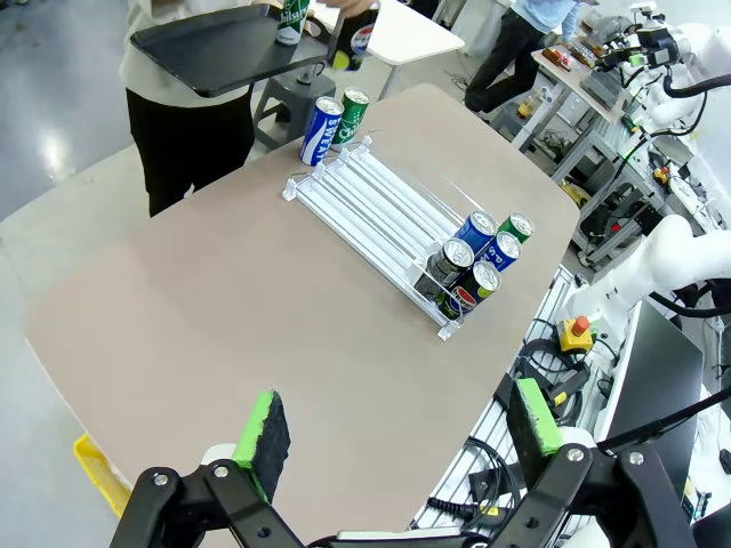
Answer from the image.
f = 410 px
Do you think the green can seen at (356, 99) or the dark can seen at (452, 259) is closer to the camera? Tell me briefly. The dark can, I think.
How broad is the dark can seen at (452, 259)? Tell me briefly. It measures about 53 millimeters.
